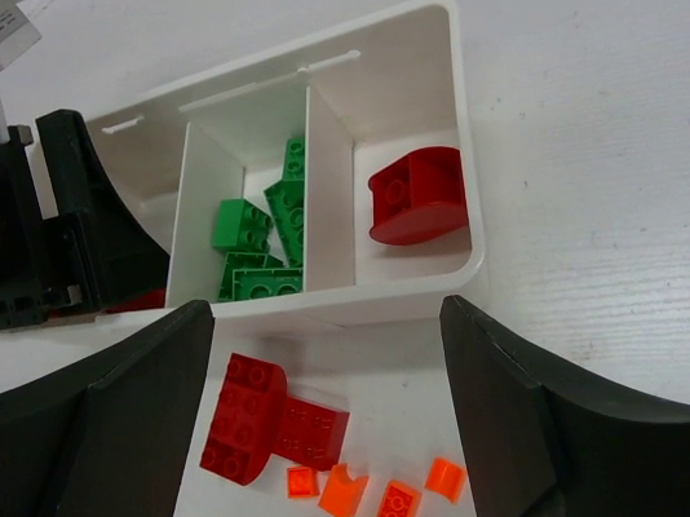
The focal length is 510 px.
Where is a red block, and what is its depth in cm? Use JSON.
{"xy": [420, 206], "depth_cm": 24.5}
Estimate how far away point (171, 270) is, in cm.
28.4
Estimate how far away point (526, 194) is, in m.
0.283
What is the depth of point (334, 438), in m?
0.272
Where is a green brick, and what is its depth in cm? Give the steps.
Location: (242, 225)
Edge pixels: (216, 226), (270, 226)
Apparent span = 270 − 216 = 54 px
Physical span ≈ 3.5 cm
Distance from the camera = focal length × physical span / apparent span = 510 × 3.5 / 54 = 33.1 cm
